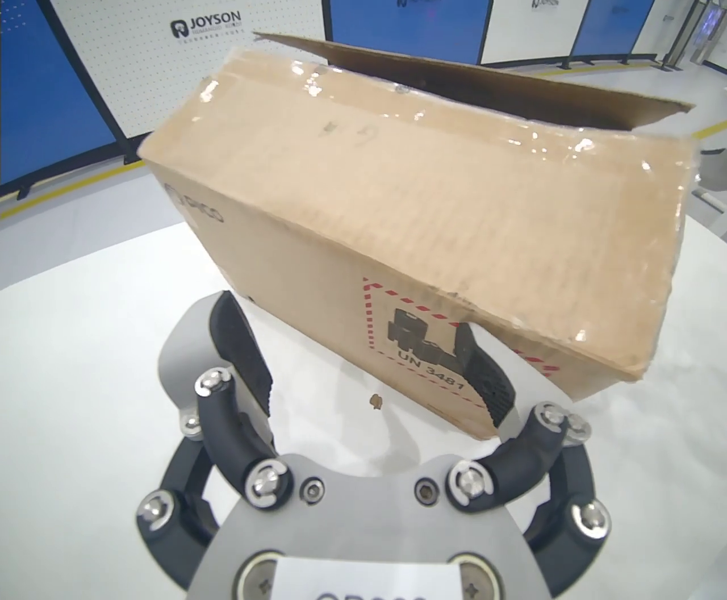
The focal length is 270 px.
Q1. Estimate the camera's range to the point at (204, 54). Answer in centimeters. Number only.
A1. 154.1

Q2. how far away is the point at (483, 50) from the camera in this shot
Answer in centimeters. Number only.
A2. 228.4

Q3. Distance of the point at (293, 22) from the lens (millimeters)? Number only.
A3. 1626

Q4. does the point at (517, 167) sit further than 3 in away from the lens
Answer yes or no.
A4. Yes

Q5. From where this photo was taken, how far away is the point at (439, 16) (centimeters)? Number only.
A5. 193.9

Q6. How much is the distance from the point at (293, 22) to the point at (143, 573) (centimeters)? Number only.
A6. 247.8

